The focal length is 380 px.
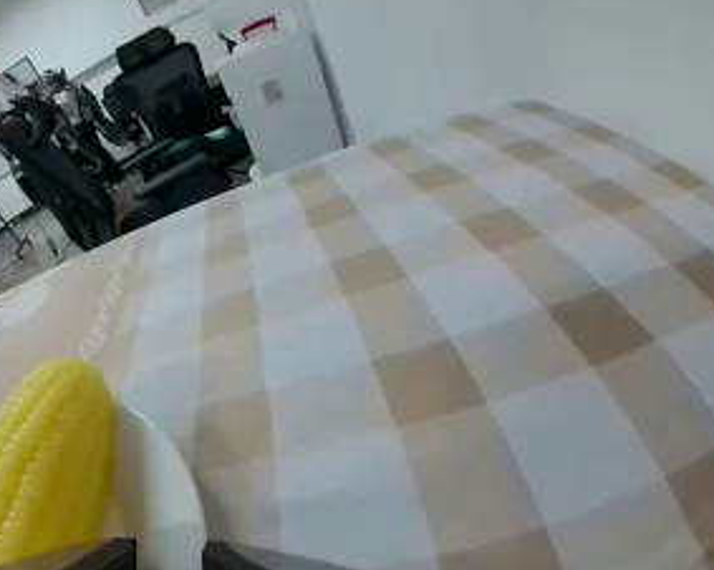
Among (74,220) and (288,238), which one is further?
(74,220)

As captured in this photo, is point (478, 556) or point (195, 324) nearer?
point (478, 556)

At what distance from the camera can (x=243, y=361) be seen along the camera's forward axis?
14.6 cm

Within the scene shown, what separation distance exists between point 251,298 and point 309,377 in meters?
0.062

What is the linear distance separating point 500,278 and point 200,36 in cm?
398.8

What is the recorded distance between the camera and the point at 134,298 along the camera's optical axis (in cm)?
20.4

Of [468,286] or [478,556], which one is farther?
[468,286]

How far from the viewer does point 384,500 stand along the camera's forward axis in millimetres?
96

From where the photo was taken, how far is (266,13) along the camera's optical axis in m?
0.939

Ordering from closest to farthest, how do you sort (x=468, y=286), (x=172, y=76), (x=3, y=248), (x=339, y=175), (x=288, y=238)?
(x=468, y=286) → (x=288, y=238) → (x=339, y=175) → (x=172, y=76) → (x=3, y=248)

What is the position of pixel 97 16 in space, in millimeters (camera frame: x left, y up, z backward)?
(2004, 2594, -2598)

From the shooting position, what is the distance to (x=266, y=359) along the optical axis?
0.477ft

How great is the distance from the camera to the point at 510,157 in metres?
0.254

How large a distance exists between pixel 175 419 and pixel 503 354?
117 mm

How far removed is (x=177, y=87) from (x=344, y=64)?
4.163 feet

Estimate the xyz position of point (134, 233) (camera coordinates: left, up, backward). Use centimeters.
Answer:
(18.6, 5.2, -29.2)

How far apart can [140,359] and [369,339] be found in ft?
0.350

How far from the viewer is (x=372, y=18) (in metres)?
0.633

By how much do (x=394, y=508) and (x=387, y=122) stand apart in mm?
794

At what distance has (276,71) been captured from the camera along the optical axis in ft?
3.250

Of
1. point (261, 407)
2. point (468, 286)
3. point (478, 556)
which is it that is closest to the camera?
point (478, 556)

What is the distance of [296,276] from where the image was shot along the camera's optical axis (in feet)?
0.620

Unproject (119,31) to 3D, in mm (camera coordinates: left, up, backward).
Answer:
(1860, 2451, -2756)
